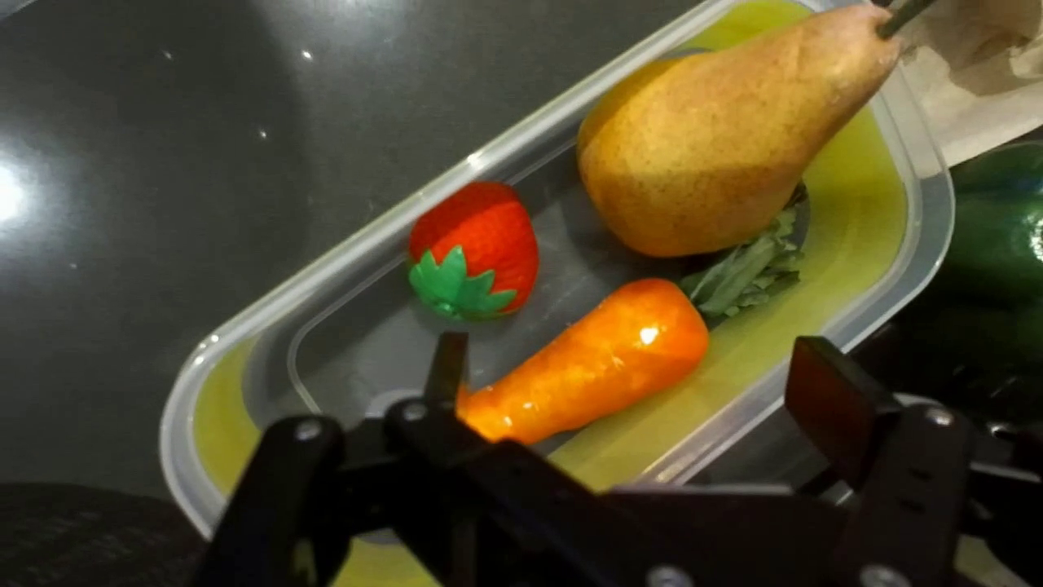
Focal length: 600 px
(1) Width across the pear, please.
Solution: To grasp the pear, the gripper must open about 5.1 cm.
(2) What distance is the pear from the camera at?
Solution: The pear appears at a camera distance of 16.0 cm.
(3) which is deeper the green leafy tuft or the strawberry
Solution: Of the green leafy tuft and the strawberry, the one sitting further away is the green leafy tuft.
(4) Length of the pear?
Solution: From one end to the other, the pear is roughly 8.2 cm.
